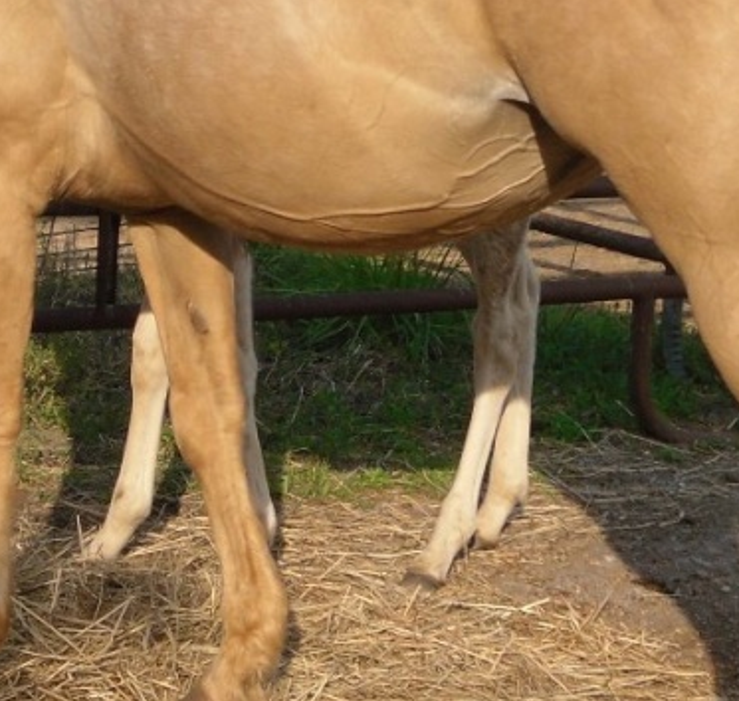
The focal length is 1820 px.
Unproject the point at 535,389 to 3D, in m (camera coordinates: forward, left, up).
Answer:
(5.67, -0.51, -0.12)

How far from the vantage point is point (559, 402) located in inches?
221

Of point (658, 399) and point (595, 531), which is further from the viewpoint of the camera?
point (658, 399)

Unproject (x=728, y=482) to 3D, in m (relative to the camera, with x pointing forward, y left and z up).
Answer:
(5.01, -0.97, -0.36)

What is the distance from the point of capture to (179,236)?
140 inches

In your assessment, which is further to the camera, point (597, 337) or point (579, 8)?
point (597, 337)

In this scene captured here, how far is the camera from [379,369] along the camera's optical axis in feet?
18.6

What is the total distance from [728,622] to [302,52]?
190 cm

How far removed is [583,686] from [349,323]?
239cm

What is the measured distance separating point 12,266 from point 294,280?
2716 mm

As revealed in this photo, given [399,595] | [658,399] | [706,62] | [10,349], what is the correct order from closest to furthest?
[706,62], [10,349], [399,595], [658,399]

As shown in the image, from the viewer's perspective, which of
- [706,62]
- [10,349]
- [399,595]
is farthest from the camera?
[399,595]

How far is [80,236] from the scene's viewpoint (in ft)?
22.8

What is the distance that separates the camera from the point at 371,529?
4.52m

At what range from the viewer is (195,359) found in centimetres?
356

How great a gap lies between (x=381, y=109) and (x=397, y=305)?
2292mm

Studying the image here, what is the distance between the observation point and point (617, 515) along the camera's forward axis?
4.72m

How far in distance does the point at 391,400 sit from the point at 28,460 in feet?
3.84

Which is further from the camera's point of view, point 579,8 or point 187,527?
point 187,527

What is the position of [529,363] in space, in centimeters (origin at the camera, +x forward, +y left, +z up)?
(453, -40, -3)

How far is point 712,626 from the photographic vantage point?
4.00 m

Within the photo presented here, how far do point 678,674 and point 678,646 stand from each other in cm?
17

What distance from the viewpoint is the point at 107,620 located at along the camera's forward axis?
12.2 feet
